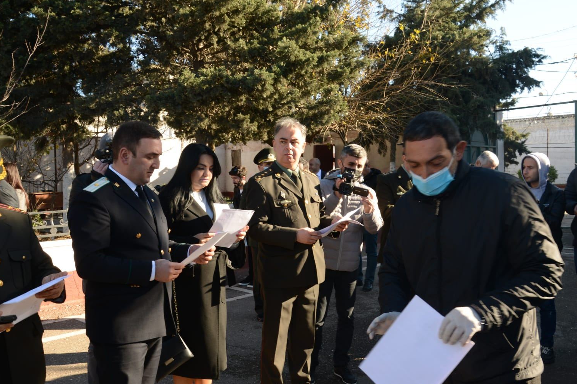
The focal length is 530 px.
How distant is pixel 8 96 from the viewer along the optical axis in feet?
44.6

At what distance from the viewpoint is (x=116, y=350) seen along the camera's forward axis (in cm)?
287

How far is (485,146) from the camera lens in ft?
98.0

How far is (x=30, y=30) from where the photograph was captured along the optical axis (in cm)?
1414

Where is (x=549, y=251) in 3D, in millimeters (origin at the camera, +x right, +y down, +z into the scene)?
(1057, 243, 2144)

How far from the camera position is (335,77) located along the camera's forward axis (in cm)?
1625

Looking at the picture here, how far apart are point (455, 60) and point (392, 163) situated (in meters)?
5.49

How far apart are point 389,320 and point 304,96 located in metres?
13.9

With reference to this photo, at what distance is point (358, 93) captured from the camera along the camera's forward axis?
63.6 feet

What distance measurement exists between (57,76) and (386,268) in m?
15.1

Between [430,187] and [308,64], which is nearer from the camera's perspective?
[430,187]

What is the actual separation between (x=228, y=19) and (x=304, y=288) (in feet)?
39.1

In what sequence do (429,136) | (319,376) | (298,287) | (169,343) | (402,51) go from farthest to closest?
(402,51) > (319,376) > (298,287) > (169,343) > (429,136)

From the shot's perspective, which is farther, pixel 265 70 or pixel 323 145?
pixel 323 145

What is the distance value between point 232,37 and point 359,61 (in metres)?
4.04

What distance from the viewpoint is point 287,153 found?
4277 millimetres

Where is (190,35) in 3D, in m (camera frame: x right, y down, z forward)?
(-2.76, -4.42, 14.88)

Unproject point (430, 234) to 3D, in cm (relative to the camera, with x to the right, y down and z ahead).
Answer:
(63, 19, 234)

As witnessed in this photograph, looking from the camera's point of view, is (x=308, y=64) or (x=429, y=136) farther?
(x=308, y=64)

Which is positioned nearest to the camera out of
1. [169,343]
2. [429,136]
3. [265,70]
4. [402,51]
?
[429,136]

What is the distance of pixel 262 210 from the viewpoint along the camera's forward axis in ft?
13.8

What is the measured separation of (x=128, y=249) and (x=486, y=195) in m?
1.89

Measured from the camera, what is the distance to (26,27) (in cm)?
1406
